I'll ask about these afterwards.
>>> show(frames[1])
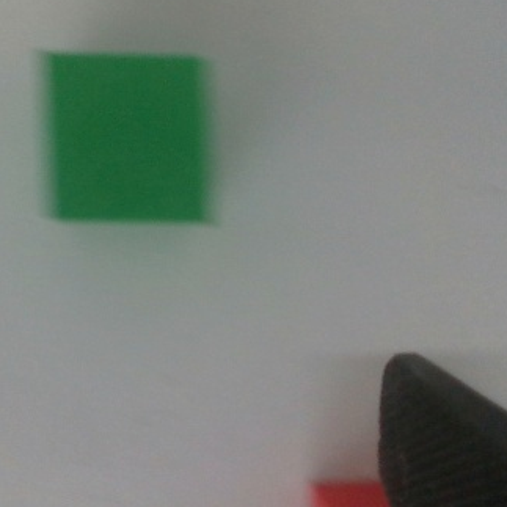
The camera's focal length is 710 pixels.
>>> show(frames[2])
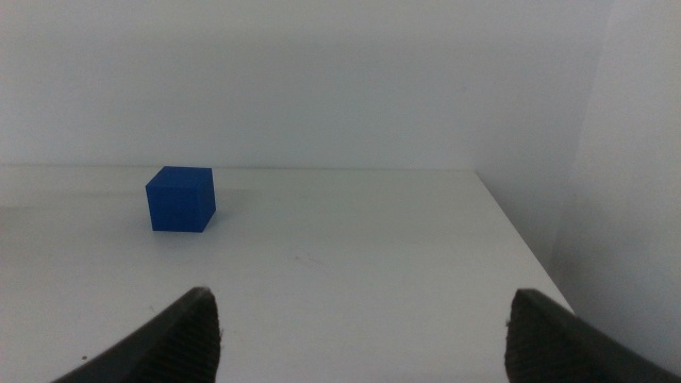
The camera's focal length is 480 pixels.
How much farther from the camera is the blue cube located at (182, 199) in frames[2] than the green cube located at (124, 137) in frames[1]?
26.8 cm.
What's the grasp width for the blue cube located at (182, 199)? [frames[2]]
7.0 cm.
